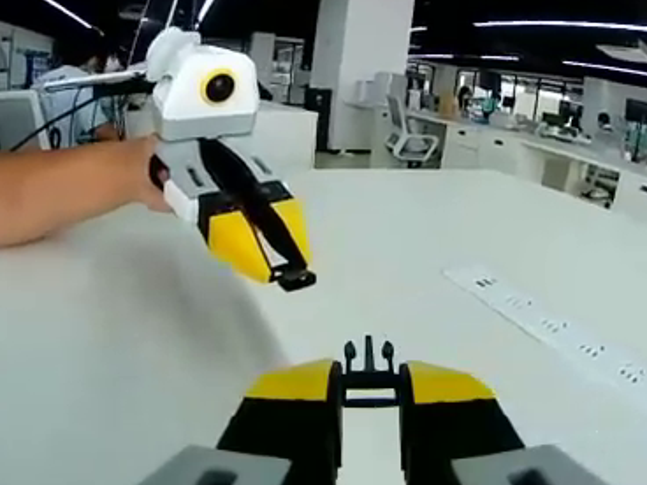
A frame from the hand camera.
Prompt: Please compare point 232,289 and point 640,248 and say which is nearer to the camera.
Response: Point 232,289

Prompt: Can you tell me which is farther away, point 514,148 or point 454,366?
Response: Point 514,148

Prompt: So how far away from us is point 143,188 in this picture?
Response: 29.4 centimetres

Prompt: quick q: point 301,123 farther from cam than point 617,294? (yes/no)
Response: Yes

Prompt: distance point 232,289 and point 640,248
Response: 60.9 centimetres

